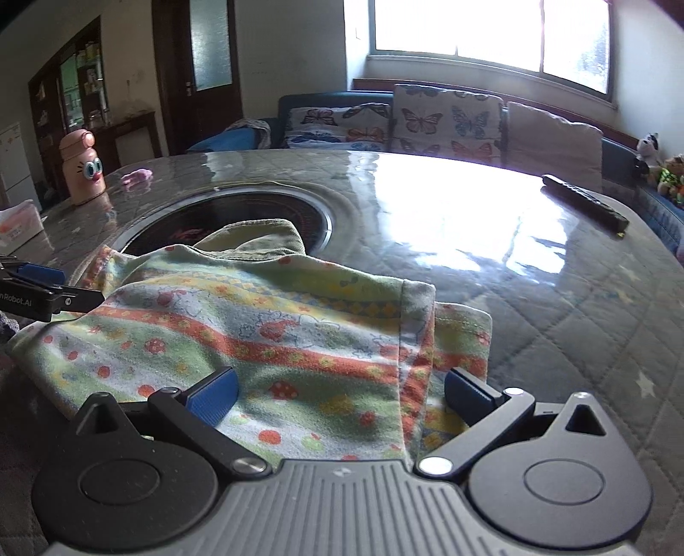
(1) Identify the one closer to the camera: the point at (122, 360) or the point at (514, 130). Tell me briefly.
Solution: The closer one is the point at (122, 360).
(2) Please compare the point at (453, 273) and the point at (201, 214) and say which is nearer to the camera. Tell me briefly.
Solution: The point at (453, 273) sits closer.
(3) I need to know which is nearer the camera, the point at (329, 448) or the point at (358, 236). Tell me briefly.
Solution: The point at (329, 448) sits closer.
